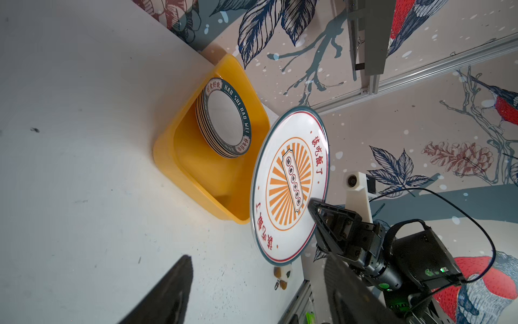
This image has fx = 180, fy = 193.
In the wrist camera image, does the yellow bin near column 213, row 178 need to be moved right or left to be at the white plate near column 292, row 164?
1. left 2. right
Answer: 2
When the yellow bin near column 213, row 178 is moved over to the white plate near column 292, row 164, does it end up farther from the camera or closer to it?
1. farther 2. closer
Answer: 2
